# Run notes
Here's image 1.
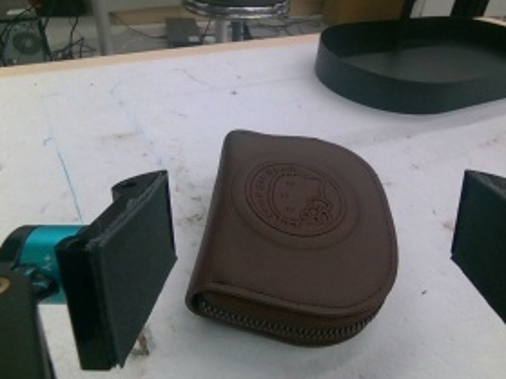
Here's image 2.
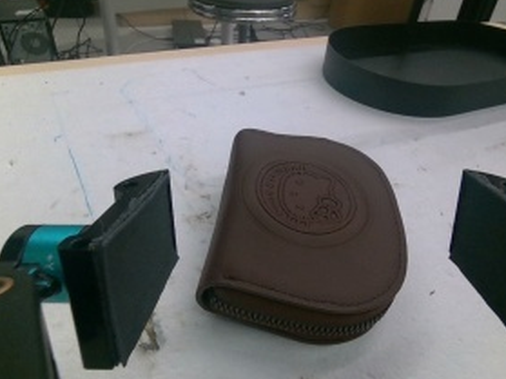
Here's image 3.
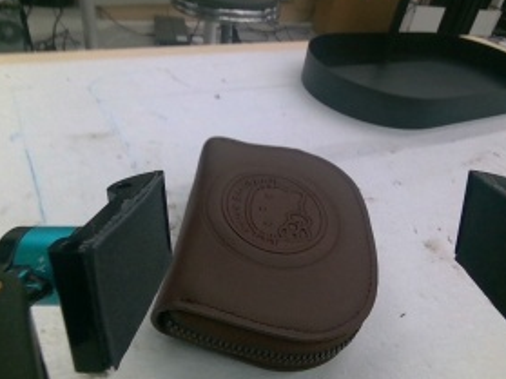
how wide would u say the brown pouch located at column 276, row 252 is 8.3 centimeters
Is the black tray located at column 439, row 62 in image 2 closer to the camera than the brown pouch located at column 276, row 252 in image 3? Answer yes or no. no
